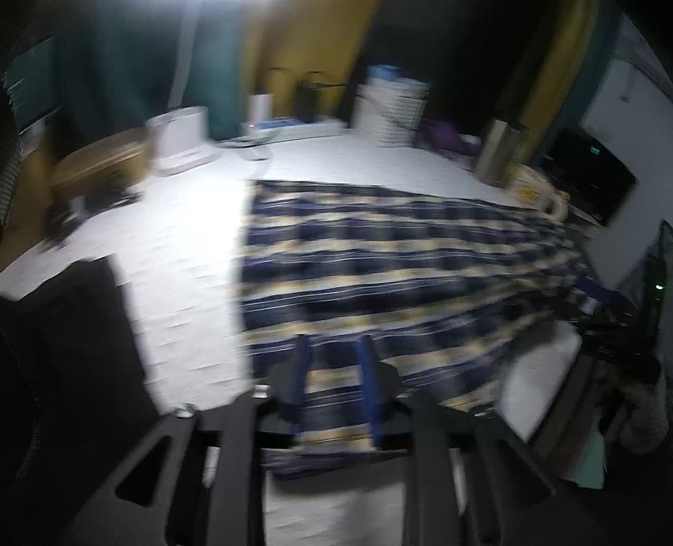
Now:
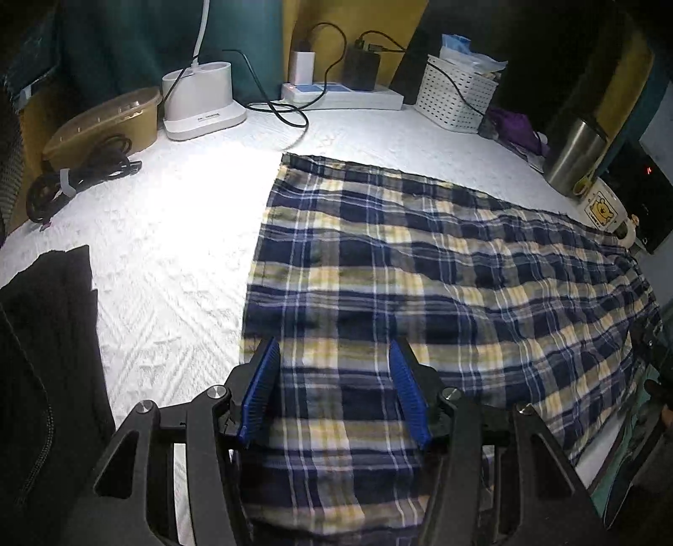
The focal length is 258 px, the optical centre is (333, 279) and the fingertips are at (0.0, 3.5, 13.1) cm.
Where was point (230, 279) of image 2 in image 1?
[224, 281]
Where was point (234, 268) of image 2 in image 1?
[227, 268]
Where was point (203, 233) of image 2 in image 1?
[201, 243]
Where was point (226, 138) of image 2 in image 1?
[207, 172]
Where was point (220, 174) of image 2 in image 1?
[207, 199]
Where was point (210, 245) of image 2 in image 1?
[207, 251]
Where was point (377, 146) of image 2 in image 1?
[321, 168]
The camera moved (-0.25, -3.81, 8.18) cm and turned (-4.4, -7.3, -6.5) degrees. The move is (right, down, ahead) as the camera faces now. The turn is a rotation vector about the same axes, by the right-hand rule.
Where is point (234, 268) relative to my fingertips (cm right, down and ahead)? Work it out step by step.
Match in image 1: (227, 268)
Lens distortion: small
Corrected for the turn = (227, 268) rotated by (4.4, 7.3, 6.5) degrees = (266, 239)
Shift in x = 266 − 234 = 32 px
Pixels from centre = 266 − 333 = -67 px
Depth = (focal length × move right − pixels from centre × move ahead) / shift = (258 × (-0.25) − (-67) × 8.18) / 32 = (-64.5 − (-548.06)) / 32 = 483.56 / 32 = 15.1 cm
Right of the camera ≈ -6.1 cm
Down from the camera ≈ -0.7 cm
Offset = (right, down, depth) − fingertips = (-6.1, -0.7, 15.1) − (0.0, 3.5, 13.1) = (-6.1, -4.2, 2.0) cm
Between the fingers? no
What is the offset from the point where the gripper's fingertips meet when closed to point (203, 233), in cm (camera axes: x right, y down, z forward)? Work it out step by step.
Match in image 1: (201, 243)
Lens distortion: large, but it mostly cancels out here
Corrected for the turn = (201, 243) rotated by (4.4, 7.3, 6.5) degrees = (244, 213)
Shift in x = 244 − 203 = 41 px
Pixels from centre = 244 − 333 = -89 px
Depth = (focal length × move right − pixels from centre × move ahead) / shift = (258 × (-0.25) − (-89) × 8.18) / 41 = (-64.5 − (-728.02)) / 41 = 663.52 / 41 = 16.2 cm
Right of the camera ≈ -9.1 cm
Down from the camera ≈ -3.3 cm
Offset = (right, down, depth) − fingertips = (-9.1, -3.3, 16.2) − (0.0, 3.5, 13.1) = (-9.1, -6.8, 3.1) cm
Between the fingers? no
